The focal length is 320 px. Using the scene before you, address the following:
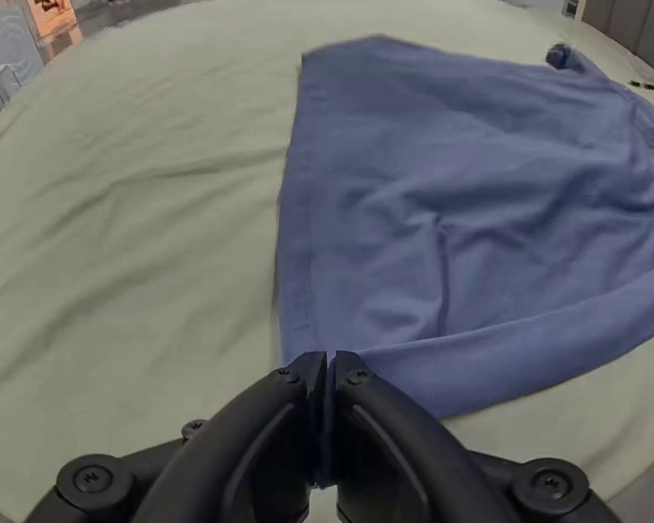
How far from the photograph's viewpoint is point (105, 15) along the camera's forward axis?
3205 millimetres

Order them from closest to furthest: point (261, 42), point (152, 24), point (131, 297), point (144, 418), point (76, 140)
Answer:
point (144, 418), point (131, 297), point (76, 140), point (261, 42), point (152, 24)

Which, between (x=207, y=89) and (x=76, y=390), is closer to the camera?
(x=76, y=390)

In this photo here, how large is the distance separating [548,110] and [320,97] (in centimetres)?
28.2

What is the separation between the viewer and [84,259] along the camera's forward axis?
8.24 inches

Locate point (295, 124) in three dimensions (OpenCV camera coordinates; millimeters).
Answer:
(-31, -133, 285)

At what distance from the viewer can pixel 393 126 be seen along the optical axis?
27.3cm

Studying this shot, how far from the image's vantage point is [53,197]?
25.0 cm

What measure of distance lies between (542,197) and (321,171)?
0.597 feet

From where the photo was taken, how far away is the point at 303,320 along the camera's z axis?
0.185m

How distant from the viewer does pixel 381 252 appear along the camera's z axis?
20.3 centimetres

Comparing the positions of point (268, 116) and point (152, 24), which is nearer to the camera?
point (268, 116)

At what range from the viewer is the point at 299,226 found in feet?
0.719

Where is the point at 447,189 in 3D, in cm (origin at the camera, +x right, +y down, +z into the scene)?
(9.0, -5.2, 21.9)

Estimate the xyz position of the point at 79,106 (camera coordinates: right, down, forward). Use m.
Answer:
(-0.404, -0.235, 0.363)

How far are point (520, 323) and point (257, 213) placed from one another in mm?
197

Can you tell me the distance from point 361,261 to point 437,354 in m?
0.074

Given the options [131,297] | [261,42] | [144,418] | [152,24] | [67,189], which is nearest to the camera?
[144,418]

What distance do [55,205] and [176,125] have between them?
0.529 ft

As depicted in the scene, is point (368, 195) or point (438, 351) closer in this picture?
point (438, 351)

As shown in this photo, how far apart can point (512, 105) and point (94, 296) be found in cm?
44.5

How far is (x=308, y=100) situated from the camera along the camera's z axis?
1.010 feet

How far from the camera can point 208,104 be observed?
31.9 centimetres
